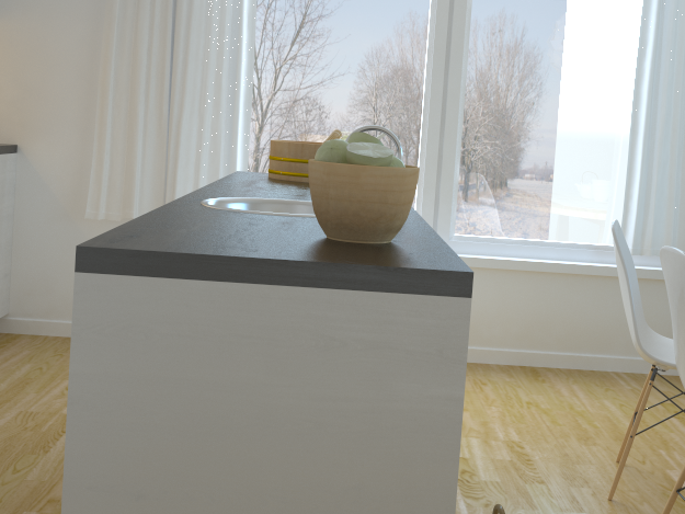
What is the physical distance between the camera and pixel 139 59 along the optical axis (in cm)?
470

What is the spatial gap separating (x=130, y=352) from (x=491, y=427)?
2656 mm

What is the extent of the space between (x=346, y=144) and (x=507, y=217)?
3356 millimetres

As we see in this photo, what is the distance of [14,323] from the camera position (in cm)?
495

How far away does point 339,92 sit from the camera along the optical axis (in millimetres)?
4909

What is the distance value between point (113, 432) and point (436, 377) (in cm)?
50

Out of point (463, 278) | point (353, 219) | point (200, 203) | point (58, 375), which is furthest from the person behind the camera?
point (58, 375)

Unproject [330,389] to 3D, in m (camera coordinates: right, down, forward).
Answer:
(-0.02, 0.20, 1.50)

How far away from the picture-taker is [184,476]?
151 centimetres

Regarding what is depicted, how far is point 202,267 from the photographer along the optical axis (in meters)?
1.47

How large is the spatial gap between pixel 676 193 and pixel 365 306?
3.70m

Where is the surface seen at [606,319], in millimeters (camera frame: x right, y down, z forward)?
(1353, 317, 4986)

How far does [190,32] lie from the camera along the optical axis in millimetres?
4668

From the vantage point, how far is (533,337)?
4.99 metres

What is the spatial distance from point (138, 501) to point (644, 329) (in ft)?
7.94

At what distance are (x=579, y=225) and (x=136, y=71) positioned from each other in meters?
2.38

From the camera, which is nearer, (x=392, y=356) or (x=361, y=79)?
(x=392, y=356)

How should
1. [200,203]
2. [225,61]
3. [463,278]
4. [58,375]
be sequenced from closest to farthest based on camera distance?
[463,278] → [200,203] → [58,375] → [225,61]

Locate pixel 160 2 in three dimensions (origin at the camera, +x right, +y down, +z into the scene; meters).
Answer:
(-0.89, -1.25, 4.69)

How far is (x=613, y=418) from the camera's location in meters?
4.18

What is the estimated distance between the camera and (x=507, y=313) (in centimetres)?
498

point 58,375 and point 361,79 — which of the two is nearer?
point 58,375

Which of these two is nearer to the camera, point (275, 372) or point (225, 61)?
point (275, 372)
